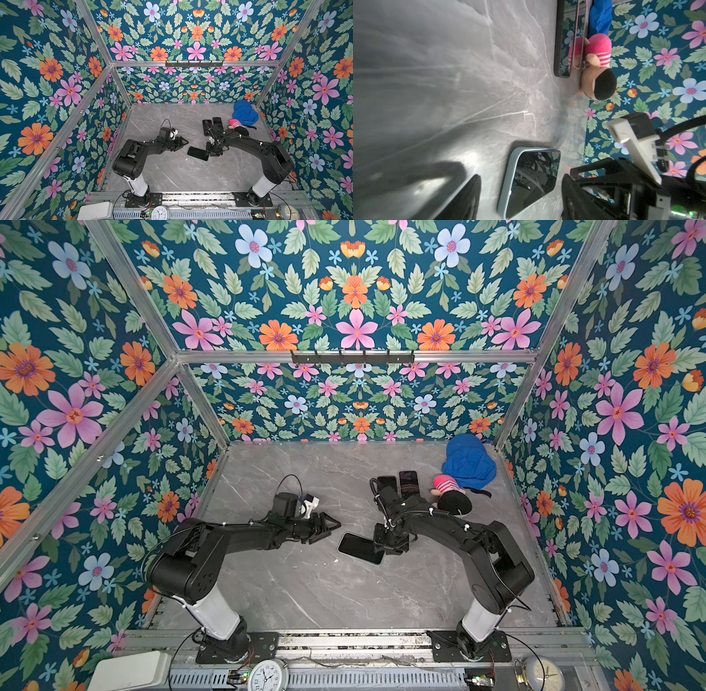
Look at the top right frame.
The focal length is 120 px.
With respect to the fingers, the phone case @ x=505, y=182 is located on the left.
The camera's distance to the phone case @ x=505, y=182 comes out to 133 mm.
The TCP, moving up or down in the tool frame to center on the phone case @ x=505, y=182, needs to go 37 mm down.
